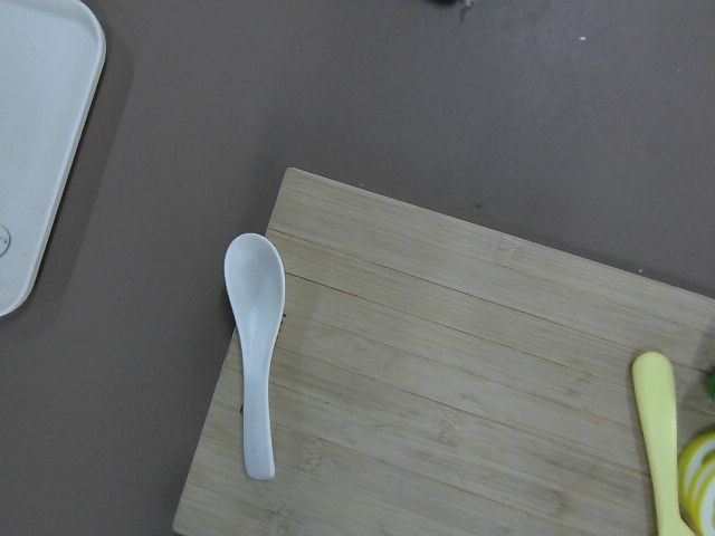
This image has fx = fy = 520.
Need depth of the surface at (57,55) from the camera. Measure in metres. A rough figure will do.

0.35 metres

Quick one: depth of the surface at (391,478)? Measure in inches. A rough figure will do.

12 inches

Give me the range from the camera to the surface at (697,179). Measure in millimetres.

316 millimetres

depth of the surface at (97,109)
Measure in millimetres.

346 millimetres

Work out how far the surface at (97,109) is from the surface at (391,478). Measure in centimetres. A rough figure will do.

31 centimetres

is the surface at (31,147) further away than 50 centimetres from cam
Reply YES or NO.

NO

